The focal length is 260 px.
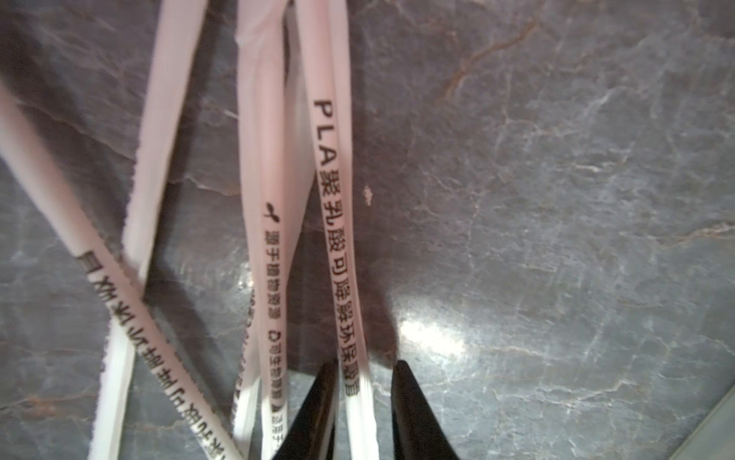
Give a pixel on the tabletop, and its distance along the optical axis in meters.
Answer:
(557,239), 0.090 meters

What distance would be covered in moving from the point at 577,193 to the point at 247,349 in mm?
123

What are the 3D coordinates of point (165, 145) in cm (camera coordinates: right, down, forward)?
(-5.5, -2.1, 7.2)

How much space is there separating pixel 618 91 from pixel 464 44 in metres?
0.050

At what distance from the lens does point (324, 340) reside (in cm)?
9.5

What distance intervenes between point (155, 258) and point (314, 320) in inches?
2.16

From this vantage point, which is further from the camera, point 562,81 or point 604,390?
point 604,390

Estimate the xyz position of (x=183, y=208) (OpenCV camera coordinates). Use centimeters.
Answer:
(-5.5, -0.6, 7.9)

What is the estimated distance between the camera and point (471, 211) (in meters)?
0.085

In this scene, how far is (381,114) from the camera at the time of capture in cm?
7.5

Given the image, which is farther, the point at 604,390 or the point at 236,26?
the point at 604,390

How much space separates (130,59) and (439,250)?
10.2 centimetres

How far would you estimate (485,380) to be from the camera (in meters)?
0.105

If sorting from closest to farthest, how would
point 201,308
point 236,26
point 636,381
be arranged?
1. point 236,26
2. point 201,308
3. point 636,381

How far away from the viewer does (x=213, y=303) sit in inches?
3.48

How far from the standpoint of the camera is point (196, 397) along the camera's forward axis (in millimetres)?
86

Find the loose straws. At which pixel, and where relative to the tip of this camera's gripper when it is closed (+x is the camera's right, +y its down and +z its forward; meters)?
(338, 239), offset (-0.007, -0.047, -0.021)

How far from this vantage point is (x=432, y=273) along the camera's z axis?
0.297 feet

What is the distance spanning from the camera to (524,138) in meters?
0.080
